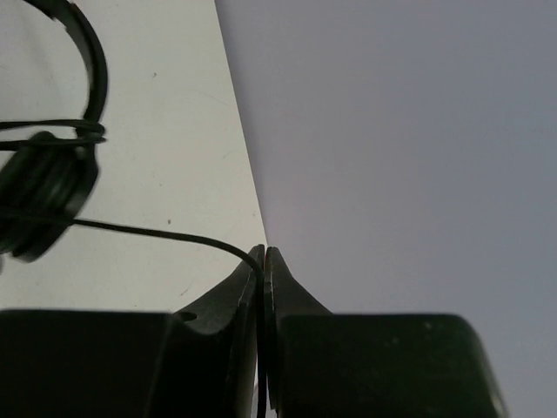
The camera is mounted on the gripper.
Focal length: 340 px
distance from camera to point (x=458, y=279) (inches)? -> Depth: 21.1 in.
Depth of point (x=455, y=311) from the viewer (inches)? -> The camera is 22.0 in from point (x=455, y=311).
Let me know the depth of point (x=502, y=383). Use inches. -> Somewhere near 22.1 in.
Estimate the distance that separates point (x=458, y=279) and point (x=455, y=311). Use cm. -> It comes to 6.0 cm.
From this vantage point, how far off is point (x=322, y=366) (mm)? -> It's about 31 mm away.
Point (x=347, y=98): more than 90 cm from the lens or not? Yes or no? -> No.
